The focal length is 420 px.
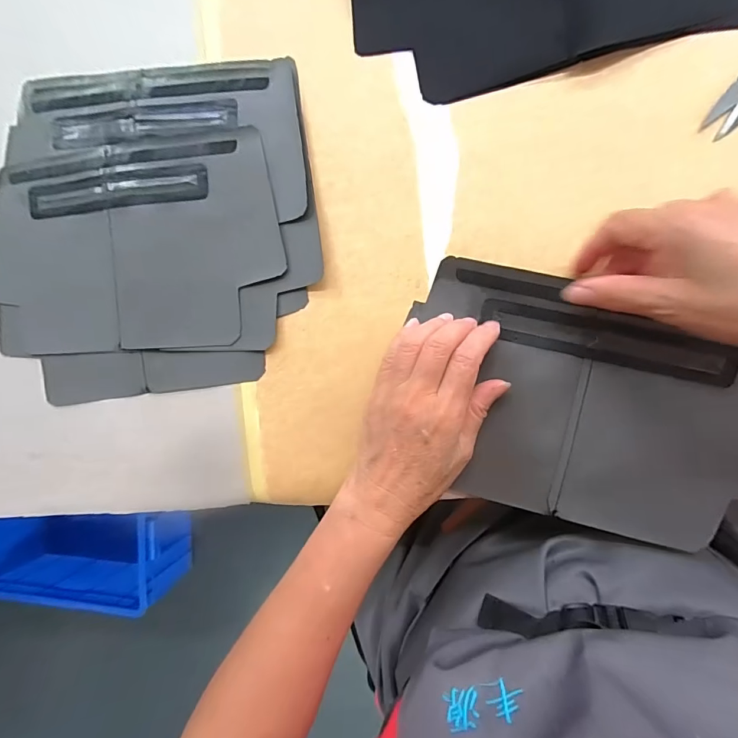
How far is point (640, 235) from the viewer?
8.99 inches

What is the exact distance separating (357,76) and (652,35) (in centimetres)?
21.2

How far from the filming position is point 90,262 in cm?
37.6

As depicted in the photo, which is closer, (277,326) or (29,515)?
(277,326)

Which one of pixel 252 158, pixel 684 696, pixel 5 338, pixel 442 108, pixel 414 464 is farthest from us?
pixel 5 338

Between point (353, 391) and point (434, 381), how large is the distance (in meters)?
0.084

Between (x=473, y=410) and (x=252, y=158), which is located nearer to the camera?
(x=473, y=410)

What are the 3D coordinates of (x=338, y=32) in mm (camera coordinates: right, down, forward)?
(-22, -261, 333)

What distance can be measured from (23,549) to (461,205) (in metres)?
1.372

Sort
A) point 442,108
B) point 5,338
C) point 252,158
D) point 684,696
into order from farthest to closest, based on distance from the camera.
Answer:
point 5,338 → point 252,158 → point 442,108 → point 684,696

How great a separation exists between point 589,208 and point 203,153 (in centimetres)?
30.5

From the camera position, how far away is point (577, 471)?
29.4cm

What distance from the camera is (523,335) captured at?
0.992ft

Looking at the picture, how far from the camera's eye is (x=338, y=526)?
28.2cm

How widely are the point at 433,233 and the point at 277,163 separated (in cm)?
13.7

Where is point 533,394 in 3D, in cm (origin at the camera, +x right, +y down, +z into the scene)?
(12.4, 1.9, 30.3)

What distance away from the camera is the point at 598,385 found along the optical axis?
0.288m

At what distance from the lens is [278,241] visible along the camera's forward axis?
1.133 ft

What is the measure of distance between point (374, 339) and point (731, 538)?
1.162ft

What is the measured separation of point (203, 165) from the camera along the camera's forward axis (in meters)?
0.356

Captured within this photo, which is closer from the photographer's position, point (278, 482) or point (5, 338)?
point (278, 482)

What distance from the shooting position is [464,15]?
0.305 meters

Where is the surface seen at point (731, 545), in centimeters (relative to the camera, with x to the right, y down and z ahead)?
(31.6, 15.4, 33.5)
